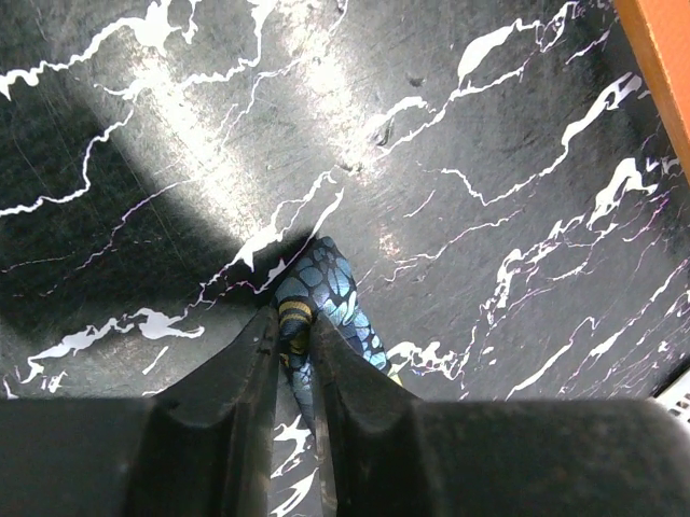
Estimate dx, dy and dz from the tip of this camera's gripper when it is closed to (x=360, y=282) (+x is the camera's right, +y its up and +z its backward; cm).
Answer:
(2.2, 1.0, -2.7)

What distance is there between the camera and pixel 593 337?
1.012 feet

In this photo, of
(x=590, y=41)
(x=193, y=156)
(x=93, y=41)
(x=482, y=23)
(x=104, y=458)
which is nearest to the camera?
(x=104, y=458)

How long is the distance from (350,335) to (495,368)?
134 mm

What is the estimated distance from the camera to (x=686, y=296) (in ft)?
1.205

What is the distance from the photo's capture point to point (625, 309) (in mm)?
318

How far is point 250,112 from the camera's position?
0.412ft

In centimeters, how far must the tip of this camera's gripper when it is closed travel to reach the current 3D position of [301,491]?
10.3

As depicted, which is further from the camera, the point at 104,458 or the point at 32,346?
the point at 32,346

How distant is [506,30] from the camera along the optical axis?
6.51 inches

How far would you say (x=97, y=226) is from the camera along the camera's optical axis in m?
0.114

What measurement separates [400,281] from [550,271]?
101mm

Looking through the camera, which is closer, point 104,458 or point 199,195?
point 104,458

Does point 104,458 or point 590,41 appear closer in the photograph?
point 104,458

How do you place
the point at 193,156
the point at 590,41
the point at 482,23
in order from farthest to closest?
1. the point at 590,41
2. the point at 482,23
3. the point at 193,156

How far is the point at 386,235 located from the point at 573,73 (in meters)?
0.102

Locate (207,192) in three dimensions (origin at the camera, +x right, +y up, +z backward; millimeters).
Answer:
(-39, 19, -127)

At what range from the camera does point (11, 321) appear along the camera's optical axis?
0.111 meters

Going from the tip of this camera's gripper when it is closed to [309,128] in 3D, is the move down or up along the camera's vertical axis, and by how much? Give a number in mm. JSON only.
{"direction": "up", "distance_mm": 58}

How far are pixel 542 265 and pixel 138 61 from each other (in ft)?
0.672

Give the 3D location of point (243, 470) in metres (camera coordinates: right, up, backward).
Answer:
(-0.015, -0.030, -0.065)

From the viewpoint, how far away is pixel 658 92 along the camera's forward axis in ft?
0.642

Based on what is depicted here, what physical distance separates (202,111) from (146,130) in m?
0.015

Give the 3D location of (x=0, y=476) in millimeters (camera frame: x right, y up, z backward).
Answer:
(-23, -14, -28)

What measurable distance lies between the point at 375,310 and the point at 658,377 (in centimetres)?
34.6

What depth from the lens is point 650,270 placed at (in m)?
0.314

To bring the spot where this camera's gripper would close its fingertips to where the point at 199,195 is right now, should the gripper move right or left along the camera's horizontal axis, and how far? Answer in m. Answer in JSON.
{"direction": "left", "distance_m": 0.023}
